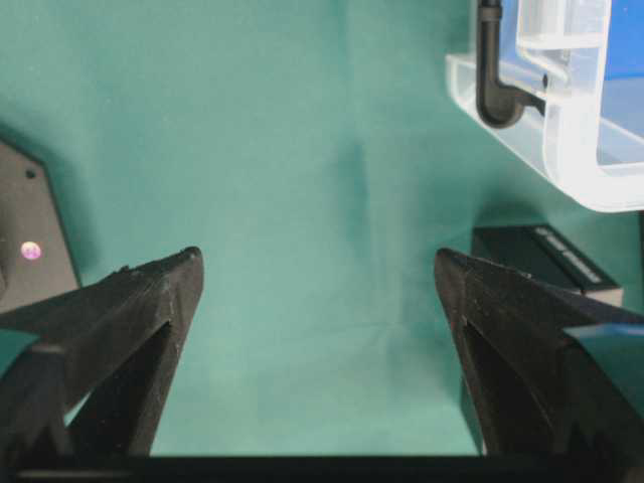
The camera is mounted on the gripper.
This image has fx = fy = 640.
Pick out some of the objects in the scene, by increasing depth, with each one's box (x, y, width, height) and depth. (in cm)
1. clear plastic container: [447, 0, 197, 211], 21.0 cm
2. black box: [460, 224, 163, 230], 37.4 cm

